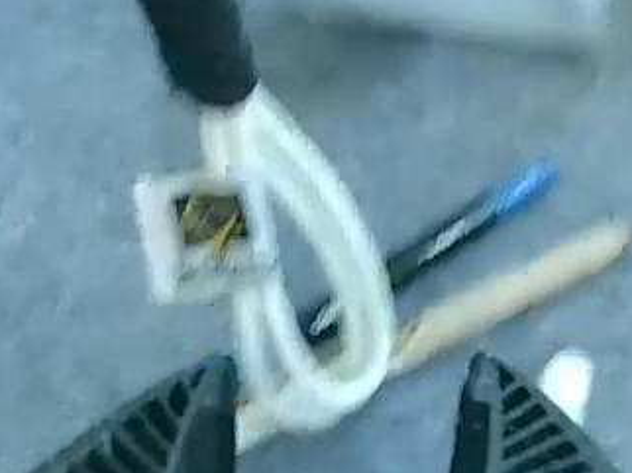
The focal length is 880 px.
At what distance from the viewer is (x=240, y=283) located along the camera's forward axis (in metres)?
0.182

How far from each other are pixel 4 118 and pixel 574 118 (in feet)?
0.672

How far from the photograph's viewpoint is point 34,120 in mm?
326

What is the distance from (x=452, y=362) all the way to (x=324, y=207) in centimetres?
6.2

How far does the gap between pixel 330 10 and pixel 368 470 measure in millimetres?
179

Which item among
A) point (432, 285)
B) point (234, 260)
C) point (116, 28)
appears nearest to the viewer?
point (234, 260)

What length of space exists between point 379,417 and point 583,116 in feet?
0.424

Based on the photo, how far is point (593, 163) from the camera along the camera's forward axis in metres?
0.271

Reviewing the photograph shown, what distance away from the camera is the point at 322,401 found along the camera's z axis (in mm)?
205

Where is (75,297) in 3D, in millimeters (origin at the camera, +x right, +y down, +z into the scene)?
(-71, 18, 260)

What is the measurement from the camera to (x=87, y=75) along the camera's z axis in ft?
1.126

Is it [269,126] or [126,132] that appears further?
[126,132]

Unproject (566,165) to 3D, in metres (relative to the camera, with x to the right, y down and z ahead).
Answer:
(0.076, -0.022, 0.272)

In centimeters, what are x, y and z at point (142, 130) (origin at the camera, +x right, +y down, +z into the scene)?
(-6.2, -3.8, 31.3)

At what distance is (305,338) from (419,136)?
0.091 metres

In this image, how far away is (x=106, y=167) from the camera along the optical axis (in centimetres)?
30.1

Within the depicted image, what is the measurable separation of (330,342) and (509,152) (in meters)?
0.091

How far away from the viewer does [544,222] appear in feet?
0.838

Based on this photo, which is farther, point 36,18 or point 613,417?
point 36,18

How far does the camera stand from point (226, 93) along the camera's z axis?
167 mm

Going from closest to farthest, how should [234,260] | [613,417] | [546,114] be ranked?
[234,260] < [613,417] < [546,114]

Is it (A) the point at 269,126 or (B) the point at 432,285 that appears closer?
(A) the point at 269,126

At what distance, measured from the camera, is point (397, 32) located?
0.336 meters
